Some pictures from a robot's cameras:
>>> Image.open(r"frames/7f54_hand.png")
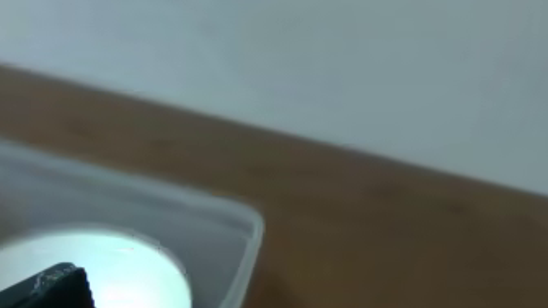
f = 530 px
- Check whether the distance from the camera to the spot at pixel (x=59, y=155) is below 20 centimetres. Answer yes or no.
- No
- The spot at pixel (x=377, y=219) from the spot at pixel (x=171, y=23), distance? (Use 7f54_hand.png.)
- 32.5 centimetres
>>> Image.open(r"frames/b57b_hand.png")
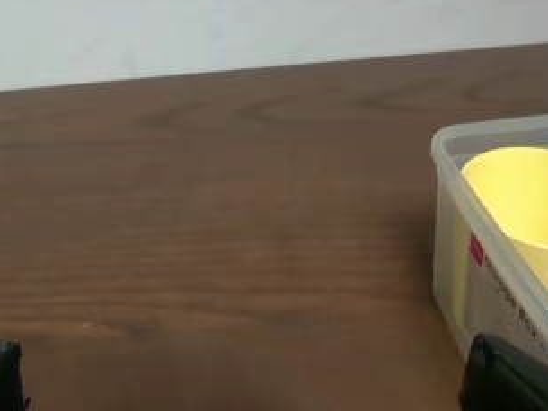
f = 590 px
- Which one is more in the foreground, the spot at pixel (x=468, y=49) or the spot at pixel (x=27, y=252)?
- The spot at pixel (x=27, y=252)
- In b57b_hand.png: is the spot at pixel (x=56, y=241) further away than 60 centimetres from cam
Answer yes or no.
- No
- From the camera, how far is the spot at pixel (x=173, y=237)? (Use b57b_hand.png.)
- 38.4 centimetres
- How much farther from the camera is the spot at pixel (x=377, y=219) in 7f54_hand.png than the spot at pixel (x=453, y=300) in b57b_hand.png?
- 20.6 centimetres
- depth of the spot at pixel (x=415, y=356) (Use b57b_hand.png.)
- 30.7 centimetres
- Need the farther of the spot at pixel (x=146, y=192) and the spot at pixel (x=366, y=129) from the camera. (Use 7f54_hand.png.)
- The spot at pixel (x=366, y=129)
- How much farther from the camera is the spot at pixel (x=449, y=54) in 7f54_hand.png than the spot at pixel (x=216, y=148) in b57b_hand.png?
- 7.6 centimetres
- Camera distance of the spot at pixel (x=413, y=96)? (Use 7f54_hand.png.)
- 58.1 centimetres
